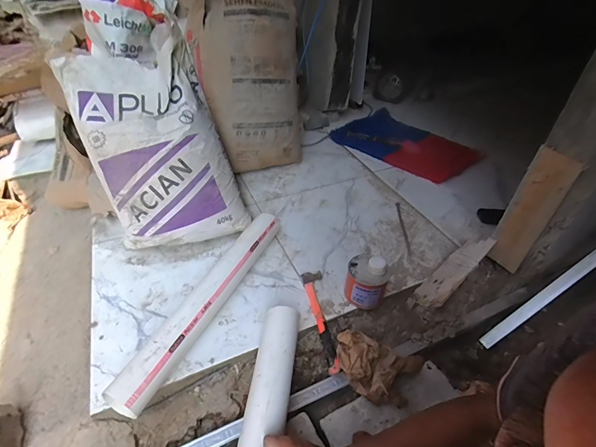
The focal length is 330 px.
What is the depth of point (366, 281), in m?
0.760
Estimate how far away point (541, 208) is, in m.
0.802
